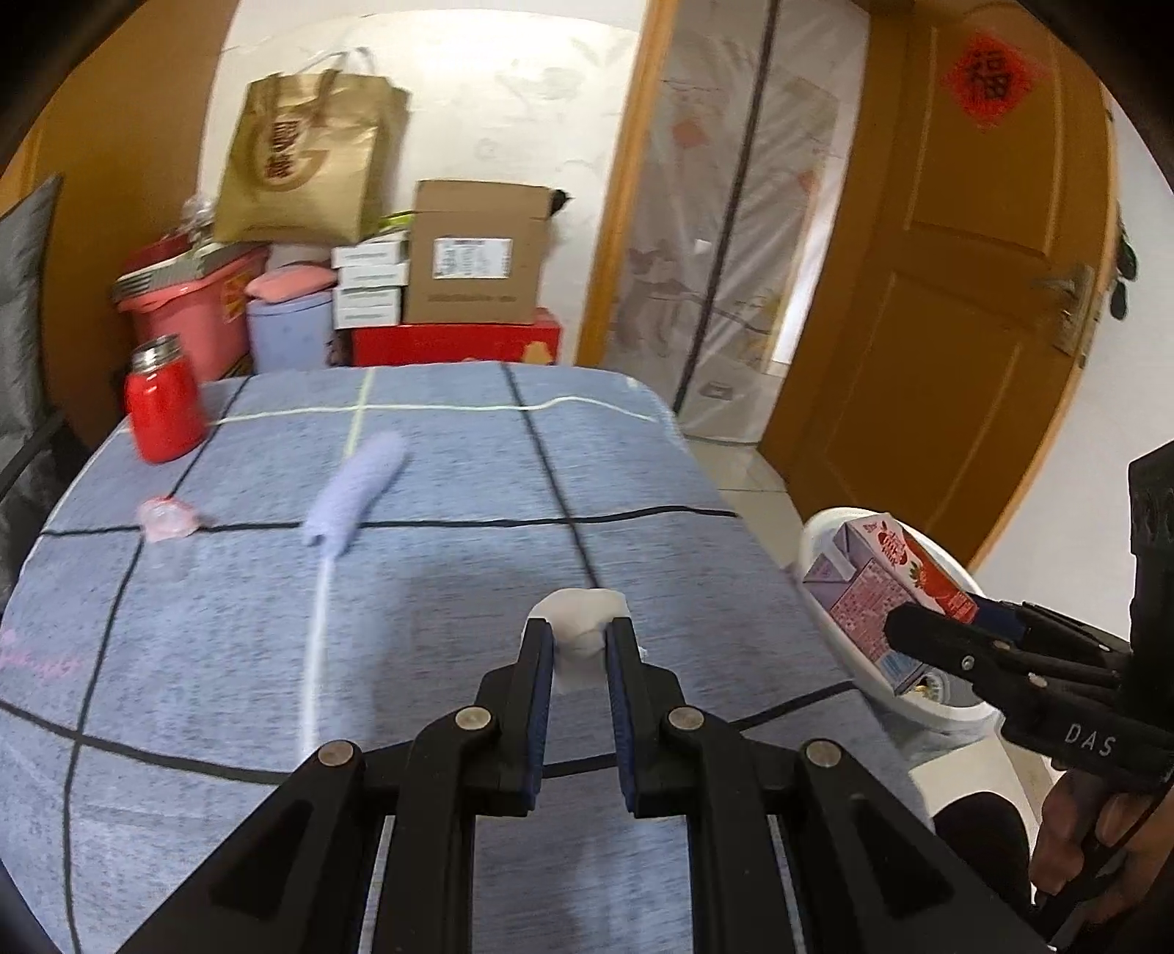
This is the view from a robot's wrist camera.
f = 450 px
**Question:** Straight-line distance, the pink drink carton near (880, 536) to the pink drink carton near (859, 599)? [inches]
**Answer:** Approximately 1.2 inches.

